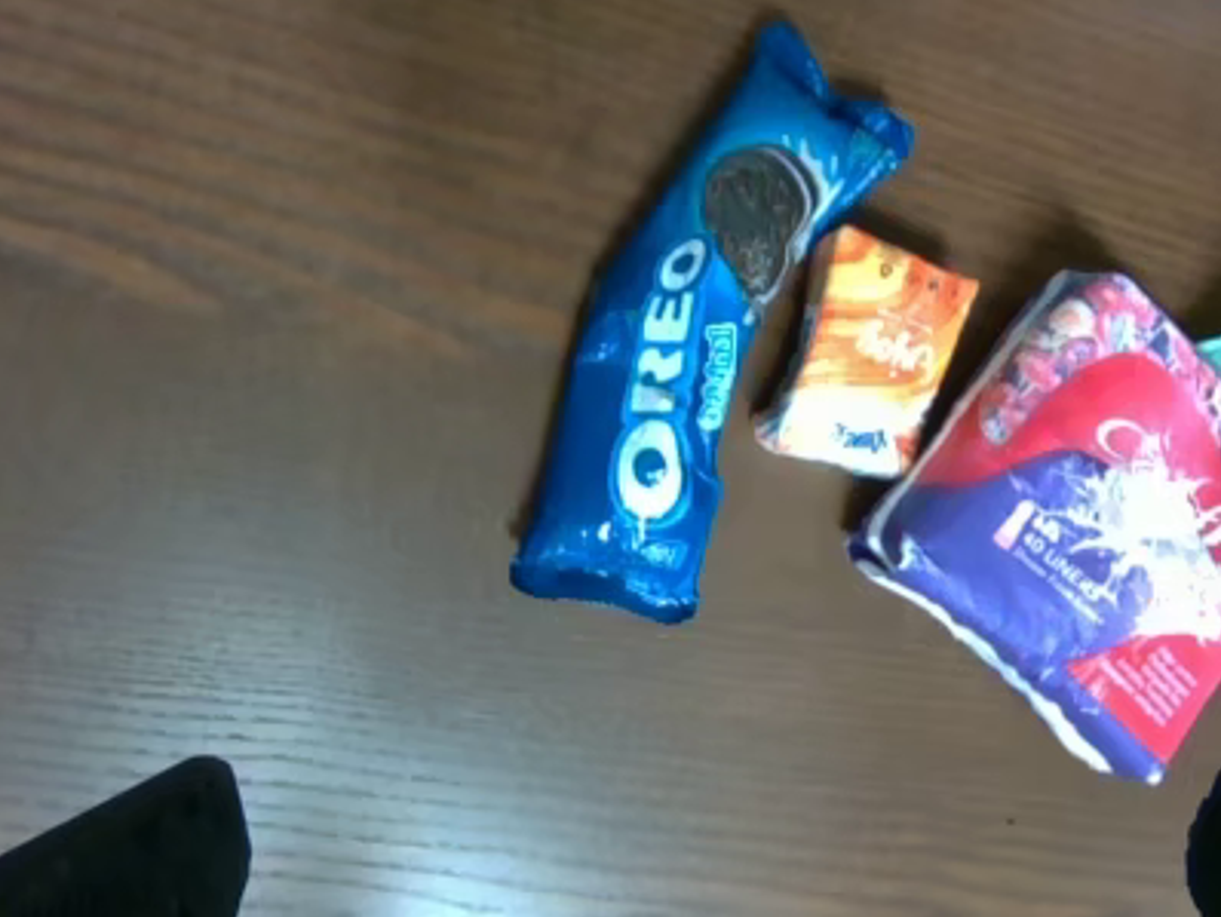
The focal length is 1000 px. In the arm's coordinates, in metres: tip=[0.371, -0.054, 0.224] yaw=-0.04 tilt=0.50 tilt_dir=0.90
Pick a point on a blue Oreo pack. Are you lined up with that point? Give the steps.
Blue Oreo pack: pixel (805, 145)
Where the gripper would land: (484, 529)
Offset right in the image ≈ 0.094 m
Offset up in the image ≈ 0.121 m
Image right, in the arm's axes = (cos(yaw), sin(yaw)) = (cos(-0.04), sin(-0.04)) = (0.999, -0.040)
Image up, in the arm's axes = (-sin(yaw), cos(yaw)) = (0.040, 0.999)
Move = offset right × image right + offset up × image up = 0.094 × (0.999, -0.040) + 0.121 × (0.040, 0.999) = (0.099, 0.117) m
Target = tip + move = (0.371, -0.054) + (0.099, 0.117) = (0.470, 0.063) m
Distance to move = √(0.099² + 0.117²) = 0.153 m
Lined up (within 0.02 m)? 0.153 ≥ 0.02, so no
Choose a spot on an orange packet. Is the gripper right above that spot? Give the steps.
Orange packet: pixel (885, 311)
Where the gripper would land: (484, 529)
Offset right in the image ≈ 0.120 m
Offset up in the image ≈ 0.071 m
Image right, in the arm's axes = (cos(yaw), sin(yaw)) = (cos(-0.04), sin(-0.04)) = (0.999, -0.040)
Image up, in the arm's axes = (-sin(yaw), cos(yaw)) = (0.040, 0.999)
Move = offset right × image right + offset up × image up = 0.120 × (0.999, -0.040) + 0.071 × (0.040, 0.999) = (0.123, 0.066) m
Target = tip + move = (0.371, -0.054) + (0.123, 0.066) = (0.494, 0.012) m
Distance to move = √(0.123² + 0.066²) = 0.140 m
Lined up (within 0.02 m)? 0.140 ≥ 0.02, so no
